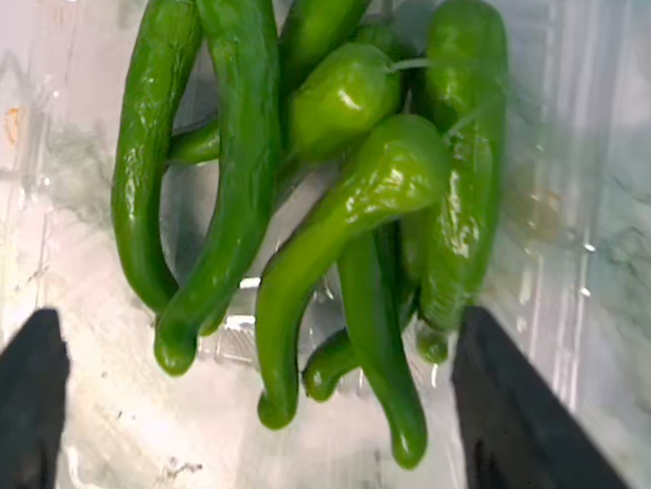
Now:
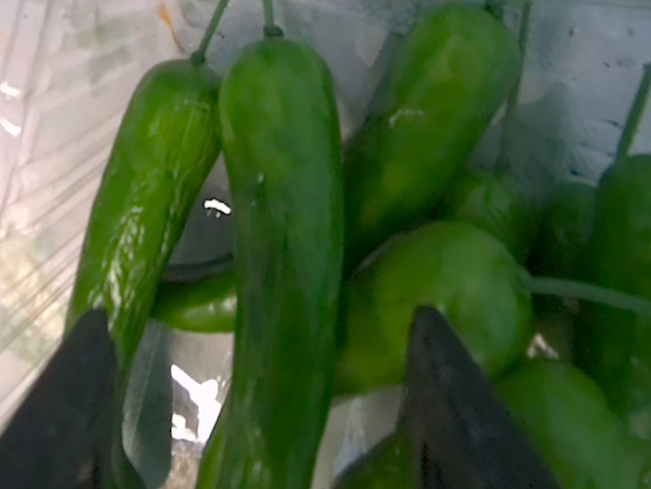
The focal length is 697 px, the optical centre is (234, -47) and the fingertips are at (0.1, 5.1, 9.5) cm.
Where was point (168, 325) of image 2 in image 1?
[179, 161]
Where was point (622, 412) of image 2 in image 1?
[445, 130]
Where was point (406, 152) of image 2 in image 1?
[318, 9]
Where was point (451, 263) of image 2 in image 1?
[346, 59]
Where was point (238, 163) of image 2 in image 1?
[211, 26]
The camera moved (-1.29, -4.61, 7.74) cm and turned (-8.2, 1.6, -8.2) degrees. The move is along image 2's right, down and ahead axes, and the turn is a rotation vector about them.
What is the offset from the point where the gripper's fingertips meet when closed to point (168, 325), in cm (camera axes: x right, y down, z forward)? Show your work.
Match in image 1: (179, 161)
Lens distortion: small
Without the rotation = (179, 161) rotated by (8.2, -1.6, 8.2) degrees = (140, 46)
Parallax in y = 46 - 325 = -279 px
Pixels from centre = 46 - (-47) = 93 px
Depth = (focal length * move down - pixels from centre * move ahead) / parallax = (697 * (-4.61) - 93 * 7.74) / (-279) = (-3213.17 - 719.82) / (-279) = -3932.99 / (-279) = 14.1 cm
Right of the camera: about -1.3 cm
Down from the camera: about 7.0 cm
Offset = (right, down, depth) - fingertips = (-1.3, 7.0, 14.1) - (0.1, 5.1, 9.5) = (-1.4, 1.9, 4.6) cm
Between the fingers? no
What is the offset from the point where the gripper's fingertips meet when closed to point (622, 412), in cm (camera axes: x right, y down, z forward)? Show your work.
Match in image 1: (445, 130)
Lens distortion: small
Without the rotation = (445, 130) rotated by (8.2, -1.6, 8.2) degrees = (399, 52)
Parallax in y = 52 - 412 = -360 px
Pixels from centre = 52 - (-47) = 99 px
Depth = (focal length * move down - pixels from centre * move ahead) / parallax = (697 * (-4.61) - 99 * 7.74) / (-360) = (-3213.17 - 766.26) / (-360) = -3979.43 / (-360) = 11.1 cm
Right of the camera: about 6.2 cm
Down from the camera: about 6.8 cm
Offset = (right, down, depth) - fingertips = (6.2, 6.8, 11.1) - (0.1, 5.1, 9.5) = (6.1, 1.7, 1.6) cm
Between the fingers? no
